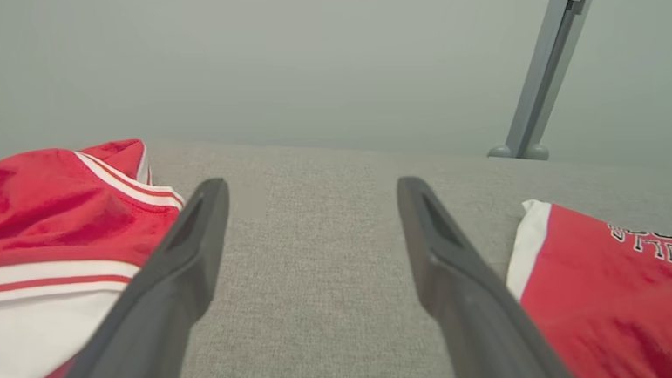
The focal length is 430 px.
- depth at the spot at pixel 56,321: 20 cm
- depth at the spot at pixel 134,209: 30 cm
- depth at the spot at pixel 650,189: 42 cm
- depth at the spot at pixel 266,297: 26 cm
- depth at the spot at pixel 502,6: 63 cm
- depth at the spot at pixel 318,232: 32 cm
